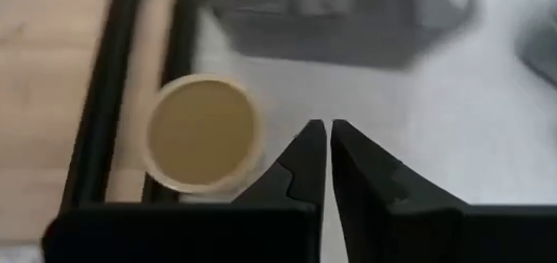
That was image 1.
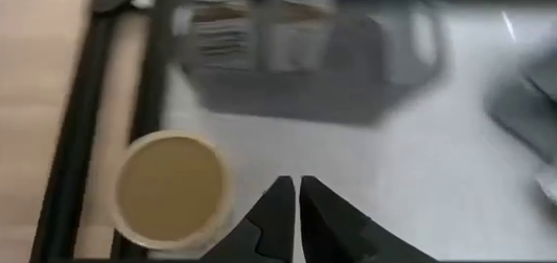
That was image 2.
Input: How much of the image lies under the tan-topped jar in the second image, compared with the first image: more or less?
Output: Less.
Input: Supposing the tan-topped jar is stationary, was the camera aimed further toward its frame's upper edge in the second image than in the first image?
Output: Yes.
